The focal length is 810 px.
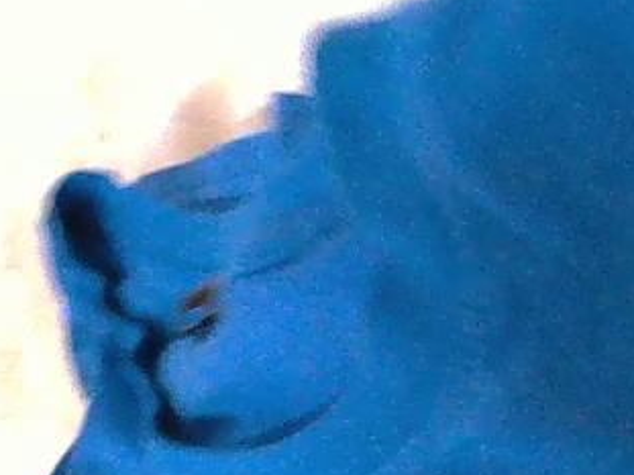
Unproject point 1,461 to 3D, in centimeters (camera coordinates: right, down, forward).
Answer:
(-19.2, 13.6, 48.0)

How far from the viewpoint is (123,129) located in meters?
0.344

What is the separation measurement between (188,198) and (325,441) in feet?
0.363

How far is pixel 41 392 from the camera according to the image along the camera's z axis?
417 millimetres

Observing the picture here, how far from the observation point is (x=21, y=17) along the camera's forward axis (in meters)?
0.480

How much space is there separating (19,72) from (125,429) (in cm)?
30.0

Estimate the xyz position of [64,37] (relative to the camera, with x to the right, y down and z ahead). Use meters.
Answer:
(-0.123, -0.097, 0.413)

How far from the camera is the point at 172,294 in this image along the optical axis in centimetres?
24.6

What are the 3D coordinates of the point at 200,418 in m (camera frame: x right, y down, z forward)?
(-0.032, 0.050, 0.218)

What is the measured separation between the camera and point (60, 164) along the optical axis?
41.1 centimetres

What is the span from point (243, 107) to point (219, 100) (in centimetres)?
1.8

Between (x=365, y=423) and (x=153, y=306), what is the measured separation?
0.354 ft

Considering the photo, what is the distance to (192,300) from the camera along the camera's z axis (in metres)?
0.238

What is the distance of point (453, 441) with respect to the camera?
0.146 m

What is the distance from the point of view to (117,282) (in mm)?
261

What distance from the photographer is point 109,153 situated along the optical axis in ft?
1.169
